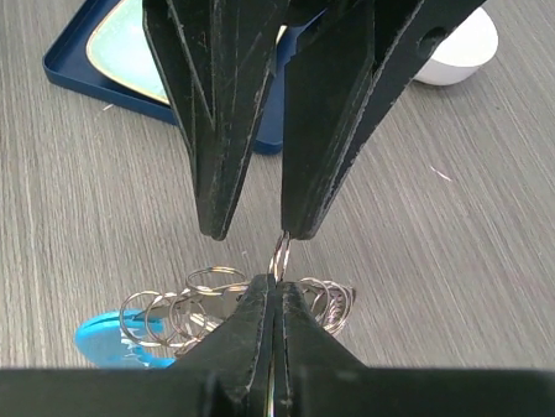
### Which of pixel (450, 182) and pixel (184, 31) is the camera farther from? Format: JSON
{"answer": "pixel (450, 182)"}

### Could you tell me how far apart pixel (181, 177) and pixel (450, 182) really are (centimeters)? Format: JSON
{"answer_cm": 24.0}

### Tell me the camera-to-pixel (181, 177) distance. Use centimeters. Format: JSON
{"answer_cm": 38.4}

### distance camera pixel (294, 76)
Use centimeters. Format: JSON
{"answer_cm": 17.2}

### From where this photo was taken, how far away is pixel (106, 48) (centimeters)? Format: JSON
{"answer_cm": 40.3}

